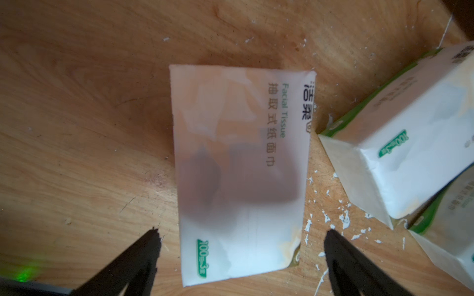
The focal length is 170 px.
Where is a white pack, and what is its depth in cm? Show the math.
Location: (241, 166)
Opposite edges: (242, 67), (254, 274)
Span in the image = sqrt((254 - 242)^2 + (274 - 67)^2) = 207 px
Physical span: about 12.6 cm
Depth = focal length * physical span / span in the image = 170 * 12.6 / 207 = 10.3 cm
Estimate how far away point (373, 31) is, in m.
0.16
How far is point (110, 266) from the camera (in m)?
0.07
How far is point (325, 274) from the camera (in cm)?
20.4
